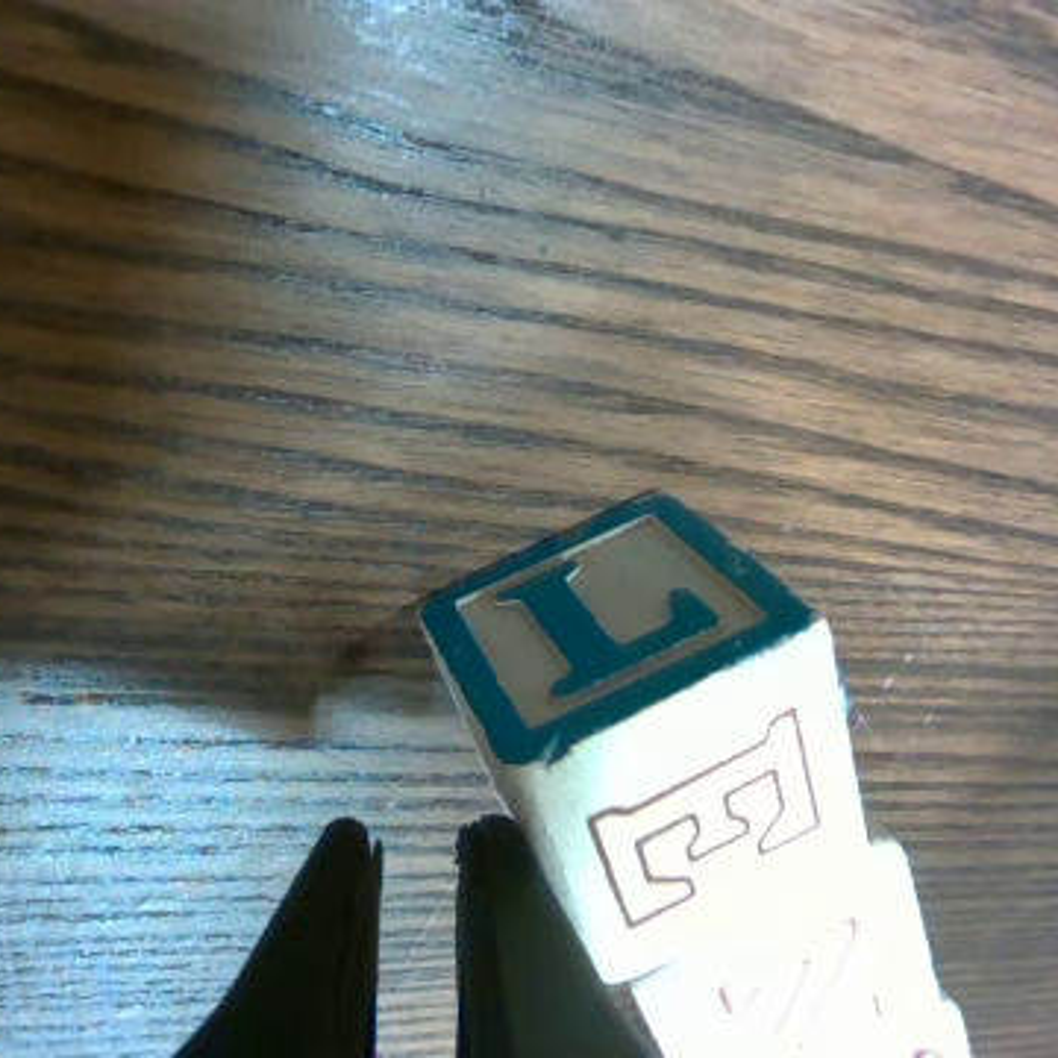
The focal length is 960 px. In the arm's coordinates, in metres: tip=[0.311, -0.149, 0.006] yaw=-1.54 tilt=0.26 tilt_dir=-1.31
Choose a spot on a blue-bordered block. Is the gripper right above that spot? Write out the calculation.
Blue-bordered block: at (633, 656)
Going straight down, the gripper lands at: (363, 771)
Error right in the picture ~ 0.019 m
Error up in the picture ~ 0.026 m
Picture right, in the arm's axes = (cos(yaw), sin(yaw)) = (cos(-1.54), sin(-1.54)) = (0.031, -1.000)
Picture up, in the arm's axes = (-sin(yaw), cos(yaw)) = (1.000, 0.031)
Move = error right * picture right + error up * picture up = 0.019 * (0.031, -1.000) + 0.026 * (1.000, 0.031) = (0.027, -0.018) m
Target = tip + move = (0.311, -0.149) + (0.027, -0.018) = (0.338, -0.167) m
Distance to move = sqrt(0.027**2 + (-0.018)**2) = 0.032 m
Lined up (within 0.02 m)? 0.032 >= 0.02, so no
